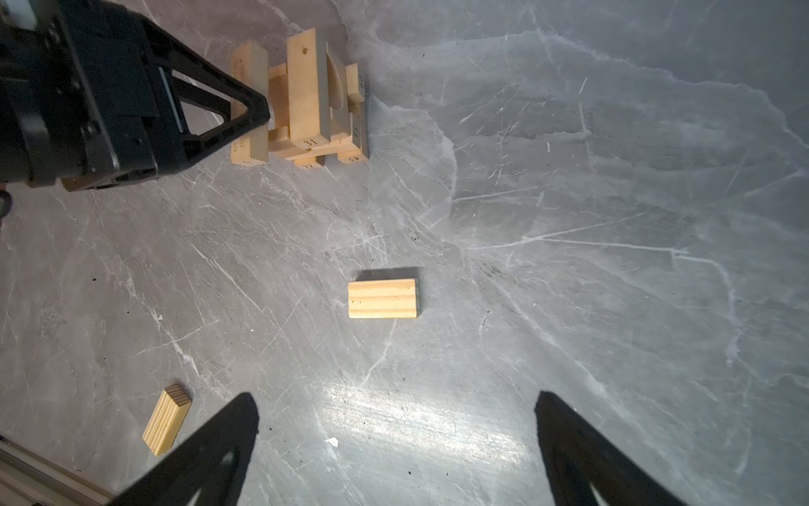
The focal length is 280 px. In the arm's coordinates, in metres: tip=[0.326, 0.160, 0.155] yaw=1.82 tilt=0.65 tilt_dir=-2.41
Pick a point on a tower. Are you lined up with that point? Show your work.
Tower: at (308, 94)
Where the gripper would land if it went straight down: (451, 328)
Gap right in the picture ≈ -0.085 m
Gap up in the picture ≈ 0.158 m
Picture right, in the arm's axes = (cos(yaw), sin(yaw)) = (cos(1.82), sin(1.82)) = (-0.247, 0.969)
Picture up, in the arm's axes = (-sin(yaw), cos(yaw)) = (-0.969, -0.247)
Move = gap right · picture right + gap up · picture up = -0.085 · (-0.247, 0.969) + 0.158 · (-0.969, -0.247) = (-0.132, -0.121) m
New position = tip + move = (0.326, 0.160) + (-0.132, -0.121) = (0.194, 0.039) m
Distance to move = √((-0.132)² + (-0.121)²) = 0.179 m
Lined up (within 0.02 m)? 0.179 ≥ 0.02, so no
